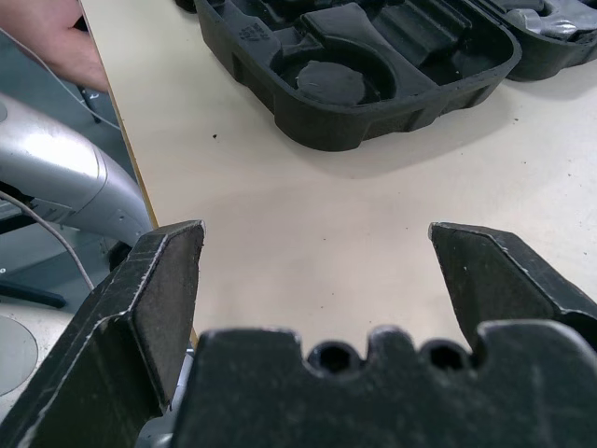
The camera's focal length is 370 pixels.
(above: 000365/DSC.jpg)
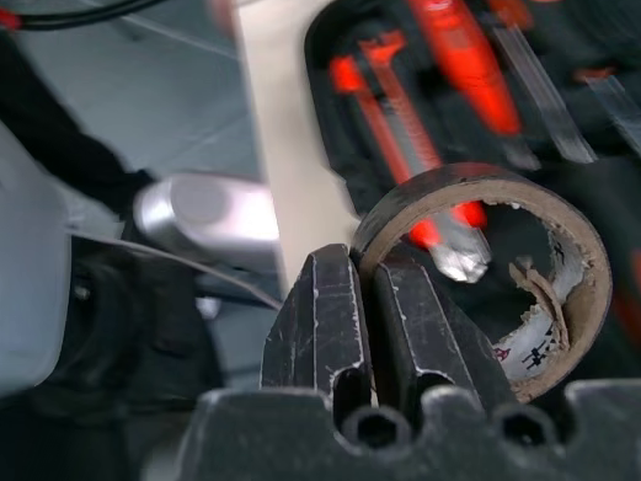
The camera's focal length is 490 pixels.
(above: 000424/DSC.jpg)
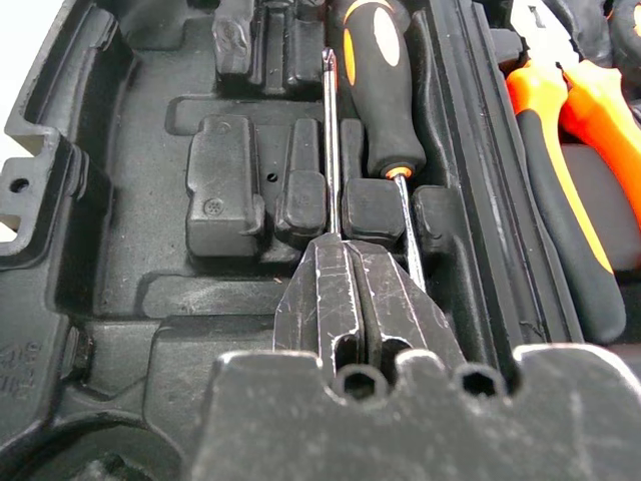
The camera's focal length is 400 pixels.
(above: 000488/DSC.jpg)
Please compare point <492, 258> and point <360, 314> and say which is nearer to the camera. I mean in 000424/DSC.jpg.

Point <360, 314>.

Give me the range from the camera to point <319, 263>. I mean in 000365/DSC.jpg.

5.3 in.

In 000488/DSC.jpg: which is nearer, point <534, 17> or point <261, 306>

Point <261, 306>.

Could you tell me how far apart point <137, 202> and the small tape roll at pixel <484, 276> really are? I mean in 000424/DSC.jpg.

13.9 in.

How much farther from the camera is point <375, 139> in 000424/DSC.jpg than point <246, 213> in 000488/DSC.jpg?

4.5 in.

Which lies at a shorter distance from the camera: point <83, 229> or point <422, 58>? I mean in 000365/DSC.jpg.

Point <422, 58>.

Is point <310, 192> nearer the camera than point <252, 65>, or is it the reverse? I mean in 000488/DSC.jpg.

Point <310, 192>.

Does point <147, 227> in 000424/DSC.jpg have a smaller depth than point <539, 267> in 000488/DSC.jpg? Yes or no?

No.

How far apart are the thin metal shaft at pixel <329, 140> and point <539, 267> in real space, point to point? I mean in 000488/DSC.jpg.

2.7 in.

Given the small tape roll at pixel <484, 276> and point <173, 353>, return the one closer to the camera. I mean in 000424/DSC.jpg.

The small tape roll at pixel <484, 276>.

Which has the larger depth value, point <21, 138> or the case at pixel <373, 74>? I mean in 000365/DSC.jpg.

Point <21, 138>.

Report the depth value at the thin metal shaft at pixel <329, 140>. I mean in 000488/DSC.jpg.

5.0 in.

